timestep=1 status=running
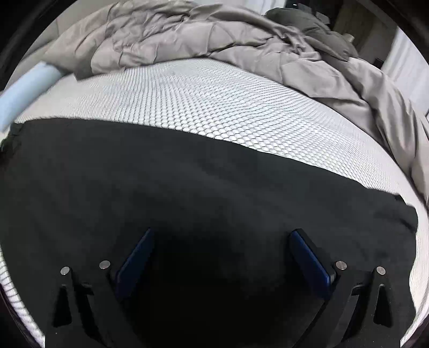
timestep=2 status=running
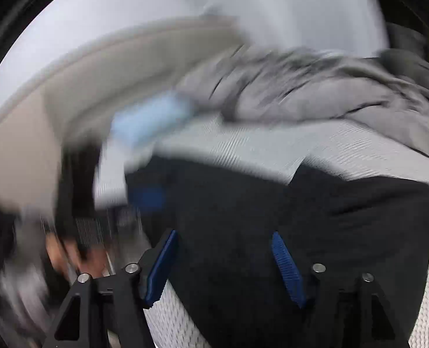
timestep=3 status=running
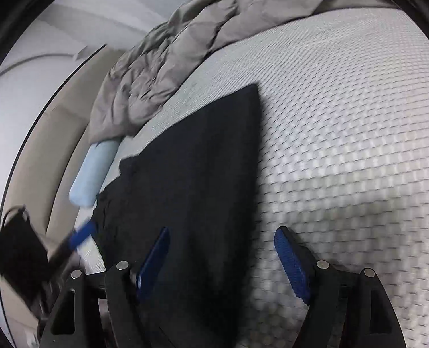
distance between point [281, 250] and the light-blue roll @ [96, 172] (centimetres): 95.1
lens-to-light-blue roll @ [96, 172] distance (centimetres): 76.9
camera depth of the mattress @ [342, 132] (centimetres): 10.6
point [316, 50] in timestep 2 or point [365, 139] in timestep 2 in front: point [365, 139] in timestep 2
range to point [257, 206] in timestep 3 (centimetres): 13.5
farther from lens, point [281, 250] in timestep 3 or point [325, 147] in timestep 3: point [325, 147] in timestep 3
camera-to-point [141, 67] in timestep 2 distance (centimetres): 112.0
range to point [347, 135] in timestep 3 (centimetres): 10.2
